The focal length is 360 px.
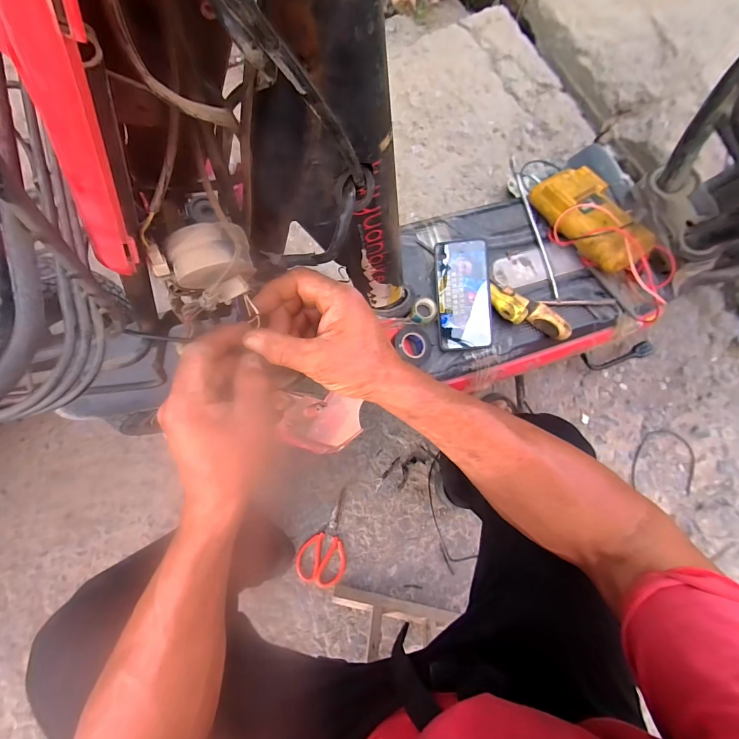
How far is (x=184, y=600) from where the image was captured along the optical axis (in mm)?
262

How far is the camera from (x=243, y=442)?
0.26m

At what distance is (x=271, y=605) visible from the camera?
0.79 metres

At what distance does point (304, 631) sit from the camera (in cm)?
75.4

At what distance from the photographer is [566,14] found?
1262mm

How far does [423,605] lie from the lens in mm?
760

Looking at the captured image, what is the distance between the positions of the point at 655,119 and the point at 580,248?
40.24 inches

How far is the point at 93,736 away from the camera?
244 millimetres

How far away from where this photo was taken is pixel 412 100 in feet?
3.79

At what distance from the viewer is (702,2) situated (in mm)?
1149

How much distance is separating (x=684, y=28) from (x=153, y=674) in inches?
80.28

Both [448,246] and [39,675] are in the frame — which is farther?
[448,246]

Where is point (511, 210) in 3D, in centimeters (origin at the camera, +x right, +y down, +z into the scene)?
(23.6, -26.5, 59.7)

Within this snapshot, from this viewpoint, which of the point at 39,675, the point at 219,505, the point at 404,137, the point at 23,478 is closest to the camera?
the point at 219,505

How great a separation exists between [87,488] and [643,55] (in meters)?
2.12

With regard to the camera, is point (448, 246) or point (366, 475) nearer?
point (448, 246)

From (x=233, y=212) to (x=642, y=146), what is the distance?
1437 mm

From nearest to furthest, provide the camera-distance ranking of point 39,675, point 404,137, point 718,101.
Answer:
point 39,675
point 718,101
point 404,137

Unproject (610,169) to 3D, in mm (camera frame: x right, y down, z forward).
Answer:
(707, -587, 1048)

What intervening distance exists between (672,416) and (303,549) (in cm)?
99.1

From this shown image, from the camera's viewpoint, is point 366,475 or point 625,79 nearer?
point 366,475

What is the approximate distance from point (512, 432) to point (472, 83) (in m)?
1.32

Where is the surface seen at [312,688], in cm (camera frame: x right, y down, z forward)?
(-7.0, 39.4, 44.2)
